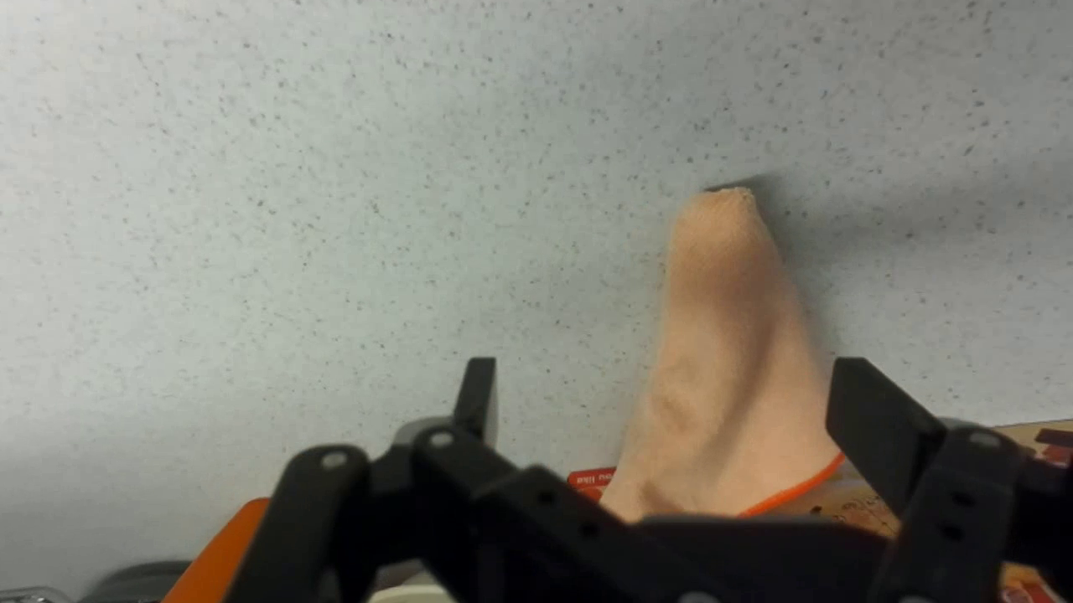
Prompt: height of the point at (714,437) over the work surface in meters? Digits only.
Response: 0.037

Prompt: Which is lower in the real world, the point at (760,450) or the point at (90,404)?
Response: point at (90,404)

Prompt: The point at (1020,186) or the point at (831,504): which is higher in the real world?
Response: point at (831,504)

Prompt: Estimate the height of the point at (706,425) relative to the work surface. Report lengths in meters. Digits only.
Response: 0.035

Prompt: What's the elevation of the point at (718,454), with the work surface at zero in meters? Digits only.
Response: 0.038

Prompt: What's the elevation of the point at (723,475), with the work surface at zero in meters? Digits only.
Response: 0.041

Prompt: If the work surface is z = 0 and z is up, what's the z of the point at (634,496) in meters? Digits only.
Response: 0.033

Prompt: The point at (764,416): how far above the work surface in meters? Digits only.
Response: 0.036

